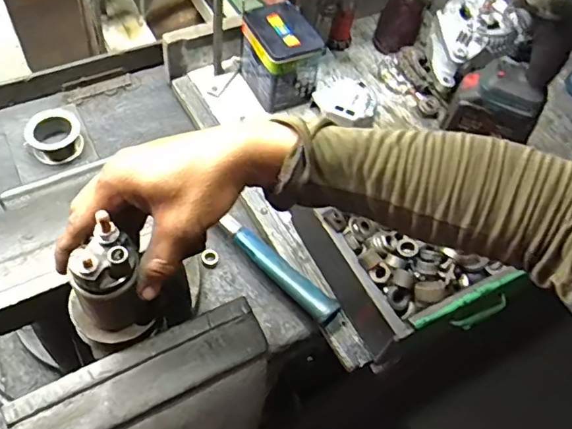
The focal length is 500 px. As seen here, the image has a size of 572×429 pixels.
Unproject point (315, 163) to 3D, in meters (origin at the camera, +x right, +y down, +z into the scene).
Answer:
(0.019, -0.034, 0.334)

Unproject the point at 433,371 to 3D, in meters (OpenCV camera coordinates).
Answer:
(0.379, 0.404, 1.340)

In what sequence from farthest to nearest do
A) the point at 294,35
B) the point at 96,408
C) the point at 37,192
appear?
the point at 294,35
the point at 37,192
the point at 96,408

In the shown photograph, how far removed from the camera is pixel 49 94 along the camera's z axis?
0.863 metres

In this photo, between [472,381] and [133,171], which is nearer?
[133,171]

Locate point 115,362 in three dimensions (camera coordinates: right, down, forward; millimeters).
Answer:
(-130, 113, 376)

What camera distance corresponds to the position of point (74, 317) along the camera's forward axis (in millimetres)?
375

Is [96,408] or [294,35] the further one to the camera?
[294,35]

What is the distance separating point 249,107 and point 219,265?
12.04 inches

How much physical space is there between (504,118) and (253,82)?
0.413 m

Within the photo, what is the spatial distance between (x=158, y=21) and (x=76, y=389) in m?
1.521

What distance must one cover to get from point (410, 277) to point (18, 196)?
18.00 inches

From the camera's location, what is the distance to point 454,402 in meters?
1.342

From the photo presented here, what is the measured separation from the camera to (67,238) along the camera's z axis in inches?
13.37

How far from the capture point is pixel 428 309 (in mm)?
584

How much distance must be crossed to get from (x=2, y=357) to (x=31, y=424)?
335mm

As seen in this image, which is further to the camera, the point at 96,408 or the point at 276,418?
the point at 276,418

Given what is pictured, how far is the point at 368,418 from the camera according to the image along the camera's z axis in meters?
1.371

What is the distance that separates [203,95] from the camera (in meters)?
0.888

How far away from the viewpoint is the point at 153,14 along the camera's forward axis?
5.356 feet

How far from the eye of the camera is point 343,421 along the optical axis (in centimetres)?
136.8

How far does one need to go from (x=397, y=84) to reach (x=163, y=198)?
0.724m

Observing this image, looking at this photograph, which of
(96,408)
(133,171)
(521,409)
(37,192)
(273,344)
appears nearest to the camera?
(133,171)
